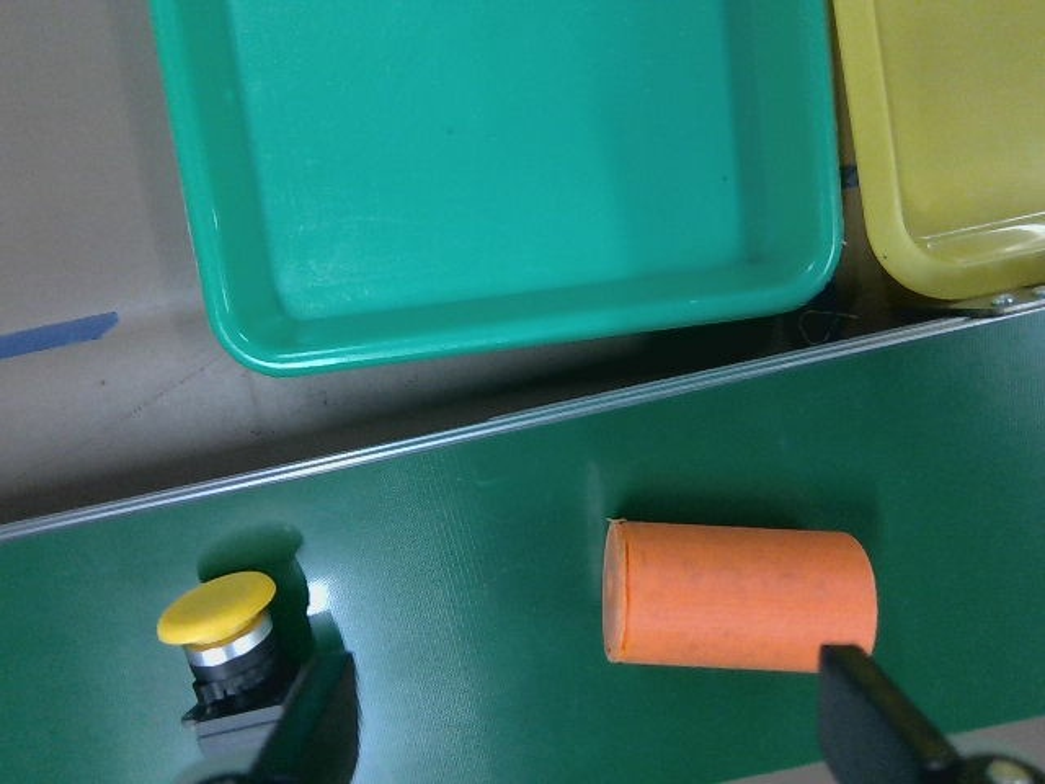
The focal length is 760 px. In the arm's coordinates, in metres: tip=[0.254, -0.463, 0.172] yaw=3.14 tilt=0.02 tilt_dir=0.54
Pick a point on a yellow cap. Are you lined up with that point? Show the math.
Yellow cap: at (219, 608)
Where the gripper would land: (566, 524)
Offset right in the picture ≈ -0.118 m
Offset up in the picture ≈ -0.022 m
Picture right, in the arm's axes = (cos(yaw), sin(yaw)) = (cos(3.14), sin(3.14)) = (-1.000, 0.002)
Picture up, in the arm's axes = (-sin(yaw), cos(yaw)) = (-0.002, -1.000)
Move = offset right × picture right + offset up × picture up = -0.118 × (-1.000, 0.002) + (-0.022) × (-0.002, -1.000) = (0.118, 0.022) m
Target = tip + move = (0.254, -0.463) + (0.118, 0.022) = (0.372, -0.441) m
Distance to move = √(0.118² + 0.022²) = 0.120 m
Lined up (within 0.02 m)? 0.120 ≥ 0.02, so no
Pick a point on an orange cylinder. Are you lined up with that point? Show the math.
Orange cylinder: at (694, 595)
Where the gripper would land: (566, 524)
Offset right in the picture ≈ 0.041 m
Offset up in the picture ≈ -0.017 m
Picture right, in the arm's axes = (cos(yaw), sin(yaw)) = (cos(3.14), sin(3.14)) = (-1.000, 0.002)
Picture up, in the arm's axes = (-sin(yaw), cos(yaw)) = (-0.002, -1.000)
Move = offset right × picture right + offset up × picture up = 0.041 × (-1.000, 0.002) + (-0.017) × (-0.002, -1.000) = (-0.041, 0.017) m
Target = tip + move = (0.254, -0.463) + (-0.041, 0.017) = (0.213, -0.446) m
Distance to move = √((-0.041)² + 0.017²) = 0.044 m
Lined up (within 0.02 m)? 0.044 ≥ 0.02, so no
